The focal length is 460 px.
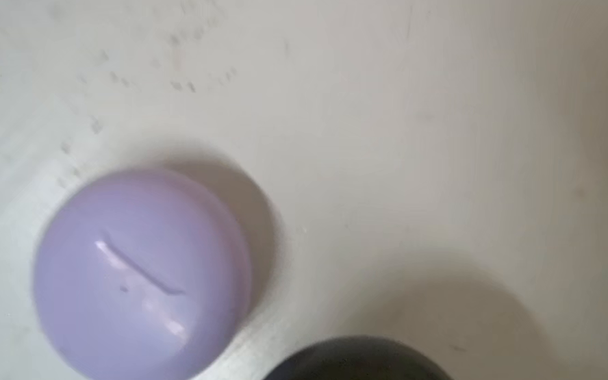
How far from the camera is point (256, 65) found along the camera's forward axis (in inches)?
4.82

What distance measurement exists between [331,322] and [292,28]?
73 mm

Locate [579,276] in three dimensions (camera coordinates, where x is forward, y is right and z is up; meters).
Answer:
(0.115, 0.074, -0.022)

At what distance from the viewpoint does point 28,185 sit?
129 millimetres

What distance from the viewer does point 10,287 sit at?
12.9 centimetres

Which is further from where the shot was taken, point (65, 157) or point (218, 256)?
point (65, 157)

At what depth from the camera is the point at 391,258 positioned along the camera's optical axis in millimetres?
119

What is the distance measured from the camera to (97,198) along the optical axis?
0.11m

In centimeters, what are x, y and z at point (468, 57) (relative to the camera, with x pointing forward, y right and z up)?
(11.7, 4.4, 3.2)

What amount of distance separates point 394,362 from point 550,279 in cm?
6.1

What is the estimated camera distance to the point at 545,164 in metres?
0.12

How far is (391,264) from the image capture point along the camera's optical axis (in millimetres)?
119

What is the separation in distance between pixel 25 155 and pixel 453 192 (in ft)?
0.37

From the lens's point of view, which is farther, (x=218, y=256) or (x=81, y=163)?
(x=81, y=163)

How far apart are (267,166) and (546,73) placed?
0.251 ft

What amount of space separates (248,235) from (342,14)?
0.06m

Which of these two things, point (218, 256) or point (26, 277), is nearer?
point (218, 256)

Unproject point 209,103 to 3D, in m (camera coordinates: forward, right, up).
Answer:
(0.124, -0.023, 0.021)

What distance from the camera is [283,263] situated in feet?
0.40

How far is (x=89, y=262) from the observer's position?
0.11 m
